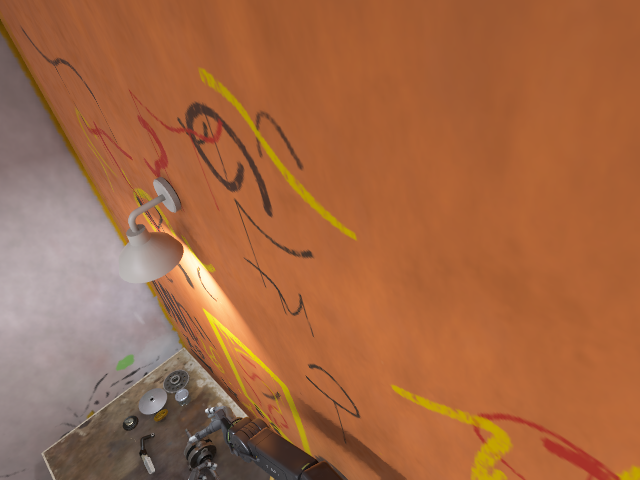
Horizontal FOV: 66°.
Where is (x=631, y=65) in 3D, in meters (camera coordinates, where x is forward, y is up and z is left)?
(0.251, 0.089, -0.160)

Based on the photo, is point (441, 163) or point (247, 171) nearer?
point (441, 163)

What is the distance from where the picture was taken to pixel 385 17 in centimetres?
35.2

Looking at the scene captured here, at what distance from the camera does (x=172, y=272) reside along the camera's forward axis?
4.991 feet

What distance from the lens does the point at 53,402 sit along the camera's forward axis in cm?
195.7

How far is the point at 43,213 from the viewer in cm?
164.4

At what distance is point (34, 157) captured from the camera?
1.558 metres

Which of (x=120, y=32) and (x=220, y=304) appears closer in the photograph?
(x=120, y=32)

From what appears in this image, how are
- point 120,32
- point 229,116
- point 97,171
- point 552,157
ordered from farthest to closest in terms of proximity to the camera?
1. point 97,171
2. point 120,32
3. point 229,116
4. point 552,157

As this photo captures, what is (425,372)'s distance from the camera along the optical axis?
0.611 meters

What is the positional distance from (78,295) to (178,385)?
0.543 m

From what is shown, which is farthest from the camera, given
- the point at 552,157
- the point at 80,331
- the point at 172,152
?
the point at 80,331

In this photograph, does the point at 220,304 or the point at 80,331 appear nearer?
the point at 220,304

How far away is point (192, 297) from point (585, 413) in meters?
1.242

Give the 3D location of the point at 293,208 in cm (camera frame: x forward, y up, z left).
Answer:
(63.6, 4.1, 3.4)

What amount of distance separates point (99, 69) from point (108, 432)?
1.530 meters

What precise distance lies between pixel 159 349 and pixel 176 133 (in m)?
1.636

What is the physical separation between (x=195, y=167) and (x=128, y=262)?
1.009ft

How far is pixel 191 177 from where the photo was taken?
876mm

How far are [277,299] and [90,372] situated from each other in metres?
1.489

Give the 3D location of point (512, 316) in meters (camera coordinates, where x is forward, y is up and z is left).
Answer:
(0.428, -0.067, -0.169)

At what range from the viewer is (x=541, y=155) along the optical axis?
0.319 m

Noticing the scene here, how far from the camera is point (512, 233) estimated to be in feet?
1.230
